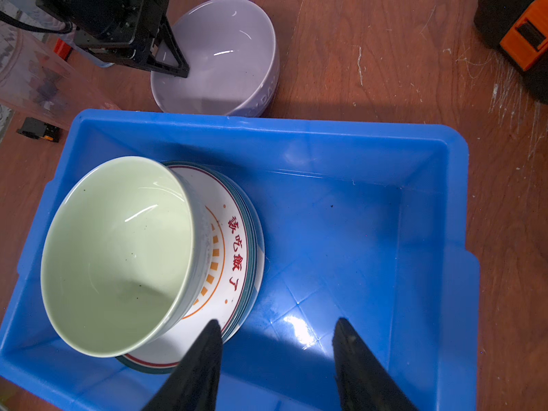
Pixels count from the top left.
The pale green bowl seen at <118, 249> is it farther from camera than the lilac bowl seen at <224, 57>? No.
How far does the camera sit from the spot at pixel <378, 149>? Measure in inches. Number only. 7.1
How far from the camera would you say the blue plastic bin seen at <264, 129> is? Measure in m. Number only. 0.189
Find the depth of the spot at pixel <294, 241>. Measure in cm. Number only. 25.8
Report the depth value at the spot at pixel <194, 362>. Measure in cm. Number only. 7.2
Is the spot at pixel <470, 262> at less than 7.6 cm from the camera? No.
